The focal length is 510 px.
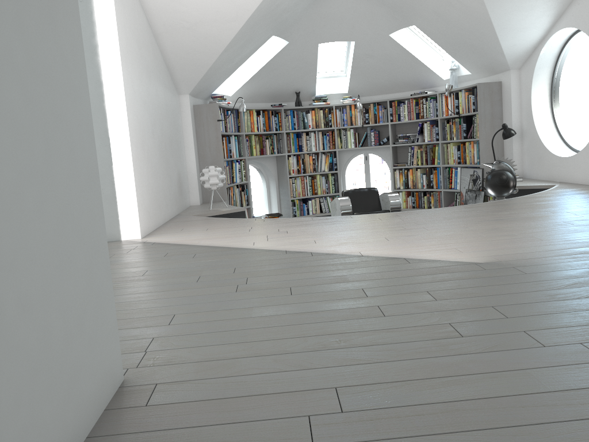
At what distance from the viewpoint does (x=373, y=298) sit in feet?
6.98

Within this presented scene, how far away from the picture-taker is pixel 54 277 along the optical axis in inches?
44.2

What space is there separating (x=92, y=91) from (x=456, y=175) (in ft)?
18.6

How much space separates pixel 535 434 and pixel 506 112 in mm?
6745

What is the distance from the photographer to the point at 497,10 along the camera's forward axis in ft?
18.5

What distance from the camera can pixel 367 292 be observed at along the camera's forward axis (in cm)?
222

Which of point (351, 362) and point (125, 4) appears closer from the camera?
point (351, 362)

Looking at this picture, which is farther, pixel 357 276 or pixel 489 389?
pixel 357 276

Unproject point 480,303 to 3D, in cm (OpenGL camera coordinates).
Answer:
(71, -38, -196)

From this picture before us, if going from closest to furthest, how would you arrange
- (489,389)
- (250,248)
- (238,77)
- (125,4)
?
1. (489,389)
2. (250,248)
3. (125,4)
4. (238,77)

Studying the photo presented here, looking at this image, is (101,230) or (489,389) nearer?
(489,389)

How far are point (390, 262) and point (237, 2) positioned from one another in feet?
11.6

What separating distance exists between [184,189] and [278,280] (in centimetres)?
423

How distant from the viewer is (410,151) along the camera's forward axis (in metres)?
8.59

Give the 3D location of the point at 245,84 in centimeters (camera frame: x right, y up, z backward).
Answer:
(-76, 190, -798)

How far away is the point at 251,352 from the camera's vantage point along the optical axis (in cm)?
166

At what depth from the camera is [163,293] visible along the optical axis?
2.48 meters

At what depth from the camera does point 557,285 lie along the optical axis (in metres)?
2.11

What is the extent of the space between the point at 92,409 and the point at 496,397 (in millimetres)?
1004

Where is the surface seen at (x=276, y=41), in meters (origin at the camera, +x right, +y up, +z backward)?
(-0.26, 2.46, -7.64)

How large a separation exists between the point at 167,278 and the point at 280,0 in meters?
3.94

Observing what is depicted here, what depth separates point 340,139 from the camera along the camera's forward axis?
8.99 metres

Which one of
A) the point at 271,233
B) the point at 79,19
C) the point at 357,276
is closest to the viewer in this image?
the point at 79,19
